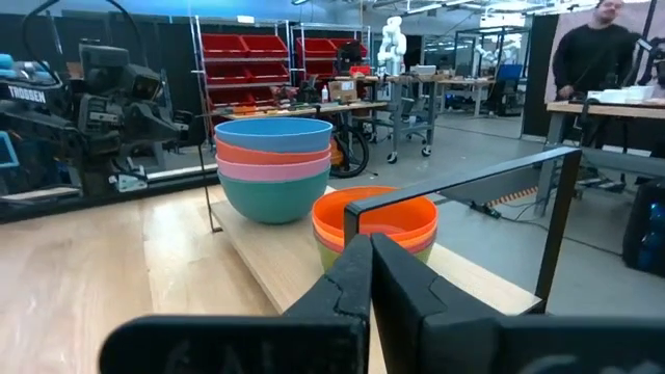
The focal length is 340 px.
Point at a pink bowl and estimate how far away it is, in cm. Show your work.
Location: (243, 171)
Opposite edges: (218, 169), (328, 168)
Apparent span = √((328 - 218)² + (169 - 168)²) = 110 px
True span ≈ 13.3 cm
Depth = focal length × true span / apparent span = 340 × 13.3 / 110 = 41.1 cm
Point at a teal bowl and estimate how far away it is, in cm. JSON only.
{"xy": [273, 203], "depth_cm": 39.9}
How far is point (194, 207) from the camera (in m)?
0.630
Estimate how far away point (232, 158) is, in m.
0.386
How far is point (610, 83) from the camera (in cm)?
217.3
